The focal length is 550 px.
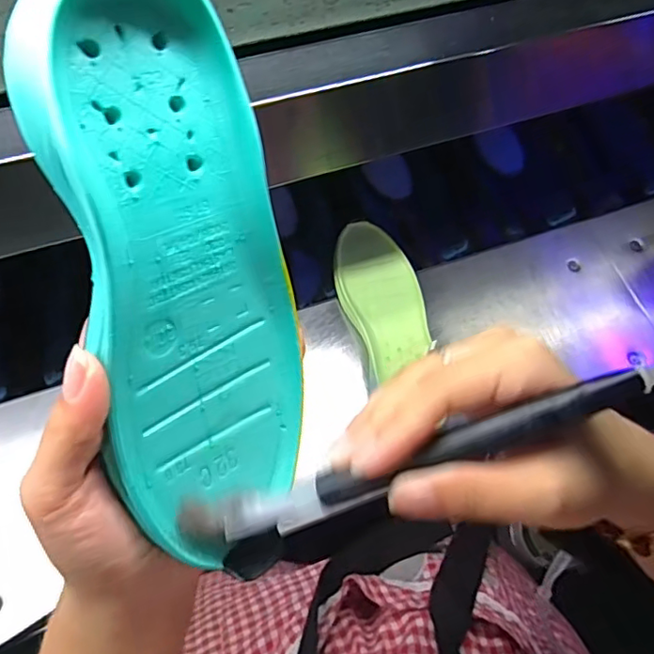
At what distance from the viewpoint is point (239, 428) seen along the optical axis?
0.792 feet

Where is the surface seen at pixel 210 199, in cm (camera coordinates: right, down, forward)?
(-4.5, -5.1, 20.7)

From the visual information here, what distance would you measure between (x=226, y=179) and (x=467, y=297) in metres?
0.590

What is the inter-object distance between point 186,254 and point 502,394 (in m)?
0.126

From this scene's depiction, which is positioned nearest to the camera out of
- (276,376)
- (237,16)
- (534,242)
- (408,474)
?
(408,474)

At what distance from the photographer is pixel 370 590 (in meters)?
0.451

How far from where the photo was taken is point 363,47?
0.335m

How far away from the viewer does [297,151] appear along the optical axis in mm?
719

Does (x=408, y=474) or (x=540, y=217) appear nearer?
(x=408, y=474)

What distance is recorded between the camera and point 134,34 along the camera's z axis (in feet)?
0.573

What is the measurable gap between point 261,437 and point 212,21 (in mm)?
170

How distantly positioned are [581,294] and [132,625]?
701mm

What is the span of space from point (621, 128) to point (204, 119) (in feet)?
2.942

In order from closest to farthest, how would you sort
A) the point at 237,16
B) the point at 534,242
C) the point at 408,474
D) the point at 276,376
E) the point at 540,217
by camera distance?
the point at 408,474, the point at 276,376, the point at 237,16, the point at 534,242, the point at 540,217

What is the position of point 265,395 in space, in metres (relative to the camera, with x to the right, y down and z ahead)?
(-0.027, 0.027, 0.247)

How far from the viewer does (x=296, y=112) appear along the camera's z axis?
699mm

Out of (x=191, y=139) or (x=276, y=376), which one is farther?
(x=276, y=376)

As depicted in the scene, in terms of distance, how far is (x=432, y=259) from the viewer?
884 millimetres

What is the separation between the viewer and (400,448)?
20.5 cm

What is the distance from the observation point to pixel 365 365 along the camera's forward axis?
0.689 metres

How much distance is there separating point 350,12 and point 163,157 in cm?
23.8

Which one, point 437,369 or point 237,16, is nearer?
point 437,369

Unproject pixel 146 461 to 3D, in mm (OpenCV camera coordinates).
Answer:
(-67, 47, 212)
